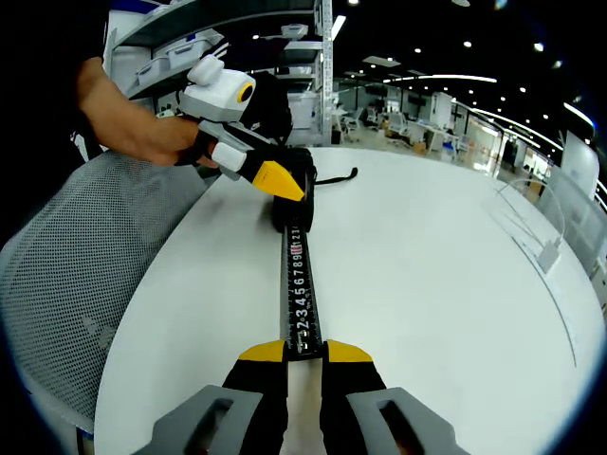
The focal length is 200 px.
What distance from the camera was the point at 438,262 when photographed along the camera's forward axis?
0.193m

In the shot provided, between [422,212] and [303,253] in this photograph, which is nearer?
[303,253]

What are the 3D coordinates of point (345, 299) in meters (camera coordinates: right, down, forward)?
(0.033, 0.049, 0.162)

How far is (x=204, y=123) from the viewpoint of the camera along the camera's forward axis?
15.9cm

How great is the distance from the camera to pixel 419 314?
145mm

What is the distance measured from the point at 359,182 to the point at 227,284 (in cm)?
28.7

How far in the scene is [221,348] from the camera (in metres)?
0.124

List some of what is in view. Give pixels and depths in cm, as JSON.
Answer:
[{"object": "black tape measure case", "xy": [296, 214], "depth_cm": 21.5}]

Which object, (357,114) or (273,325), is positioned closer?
(273,325)

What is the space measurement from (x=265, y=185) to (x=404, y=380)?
0.668 feet

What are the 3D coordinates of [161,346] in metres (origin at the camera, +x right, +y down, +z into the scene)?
(-0.118, 0.087, 0.115)

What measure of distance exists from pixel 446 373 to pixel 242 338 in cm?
16.0

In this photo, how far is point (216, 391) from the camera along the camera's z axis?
0.051 m

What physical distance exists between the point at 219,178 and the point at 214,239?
213 mm

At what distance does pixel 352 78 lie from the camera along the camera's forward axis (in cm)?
403.6

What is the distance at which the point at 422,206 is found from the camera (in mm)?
291

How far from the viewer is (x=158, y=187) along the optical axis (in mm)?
243

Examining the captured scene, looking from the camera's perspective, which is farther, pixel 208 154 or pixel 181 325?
pixel 208 154
